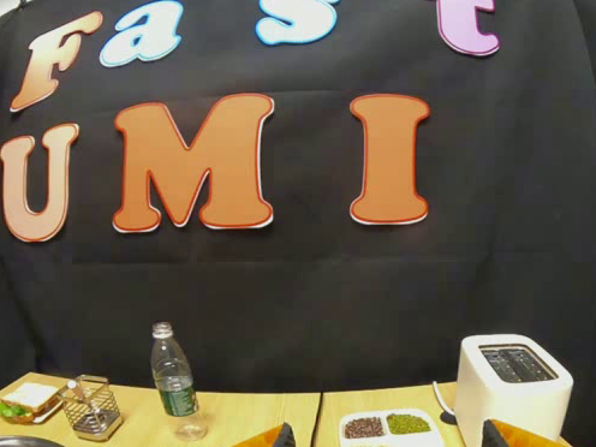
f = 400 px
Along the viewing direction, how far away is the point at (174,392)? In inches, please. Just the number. 20.8
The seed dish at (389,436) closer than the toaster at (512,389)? no
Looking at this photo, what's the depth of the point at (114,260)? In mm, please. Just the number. 761
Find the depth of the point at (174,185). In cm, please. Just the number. 74.8
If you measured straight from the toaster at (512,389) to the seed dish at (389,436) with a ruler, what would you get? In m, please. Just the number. 0.238
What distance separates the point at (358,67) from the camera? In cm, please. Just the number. 73.3
